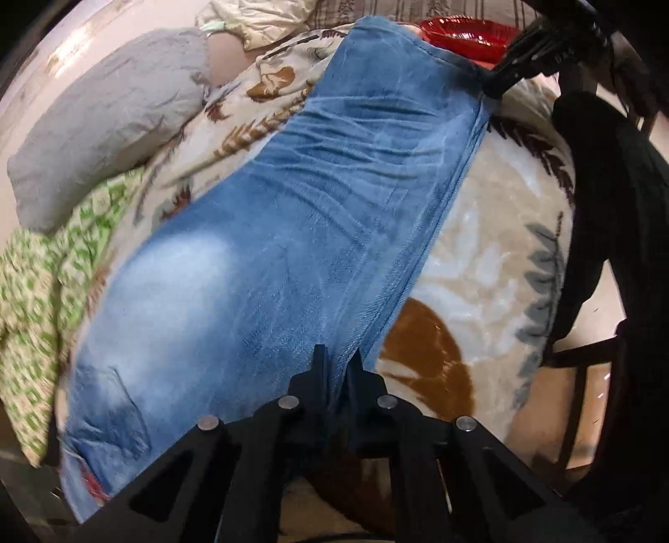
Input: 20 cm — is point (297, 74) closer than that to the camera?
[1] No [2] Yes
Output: [1] No
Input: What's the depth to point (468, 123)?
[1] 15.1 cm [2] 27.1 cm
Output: [1] 15.1 cm
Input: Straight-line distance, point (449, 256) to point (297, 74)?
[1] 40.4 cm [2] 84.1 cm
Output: [1] 40.4 cm
